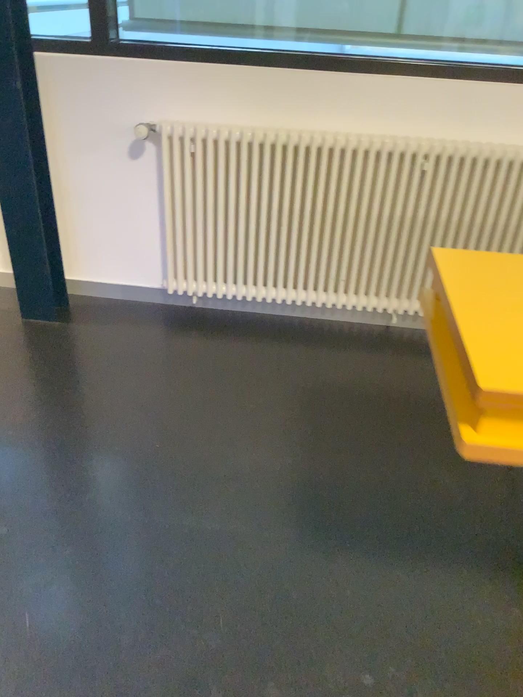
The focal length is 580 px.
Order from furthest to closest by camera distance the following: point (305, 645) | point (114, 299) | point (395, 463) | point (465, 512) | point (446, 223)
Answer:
point (114, 299), point (446, 223), point (395, 463), point (465, 512), point (305, 645)

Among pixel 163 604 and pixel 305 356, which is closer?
pixel 163 604

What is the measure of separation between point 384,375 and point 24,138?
1694mm

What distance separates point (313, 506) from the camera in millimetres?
1748

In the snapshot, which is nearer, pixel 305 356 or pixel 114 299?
pixel 305 356

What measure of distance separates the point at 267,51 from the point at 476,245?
3.73 feet

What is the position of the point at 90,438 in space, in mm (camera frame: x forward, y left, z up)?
(1949, 575, -328)

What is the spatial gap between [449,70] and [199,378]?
151 centimetres

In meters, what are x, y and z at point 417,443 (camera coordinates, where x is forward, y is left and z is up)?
(2.02, -0.55, -0.36)

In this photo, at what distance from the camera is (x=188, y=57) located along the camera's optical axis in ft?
7.37

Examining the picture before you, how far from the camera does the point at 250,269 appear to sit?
2594mm

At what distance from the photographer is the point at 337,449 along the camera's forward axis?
1979 mm

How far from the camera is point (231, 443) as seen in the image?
77.7 inches

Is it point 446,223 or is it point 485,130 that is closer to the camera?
point 485,130

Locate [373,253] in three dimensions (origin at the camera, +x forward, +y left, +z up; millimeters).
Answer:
(2504, -488, 380)

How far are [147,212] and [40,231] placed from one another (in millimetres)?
457

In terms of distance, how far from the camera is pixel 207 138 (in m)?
2.31

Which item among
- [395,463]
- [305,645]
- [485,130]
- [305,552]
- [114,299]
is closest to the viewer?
[305,645]

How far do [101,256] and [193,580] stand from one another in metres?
1.70

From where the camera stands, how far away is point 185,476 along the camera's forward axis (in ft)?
5.99

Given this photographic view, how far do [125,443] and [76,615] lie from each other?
24.5 inches

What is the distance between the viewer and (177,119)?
2.33 meters

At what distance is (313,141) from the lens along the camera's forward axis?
7.46ft
